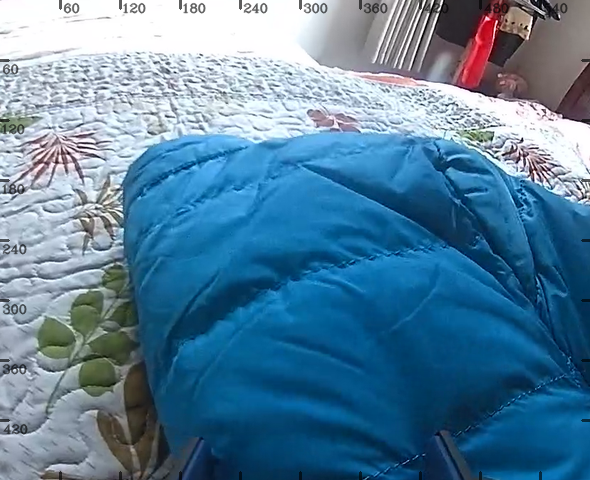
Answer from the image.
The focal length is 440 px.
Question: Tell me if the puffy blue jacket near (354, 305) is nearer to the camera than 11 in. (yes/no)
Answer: yes

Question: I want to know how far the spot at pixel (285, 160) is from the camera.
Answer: It's about 7.7 in away.

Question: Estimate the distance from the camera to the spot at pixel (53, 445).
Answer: Close to 6.3 in.

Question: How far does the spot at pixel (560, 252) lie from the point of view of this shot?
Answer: Approximately 6.9 in.

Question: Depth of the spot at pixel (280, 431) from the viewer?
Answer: The spot at pixel (280, 431) sits about 4.3 in away.

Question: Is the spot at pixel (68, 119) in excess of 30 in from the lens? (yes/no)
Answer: no

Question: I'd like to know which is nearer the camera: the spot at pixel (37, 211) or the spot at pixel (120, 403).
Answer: The spot at pixel (120, 403), by the look of it.

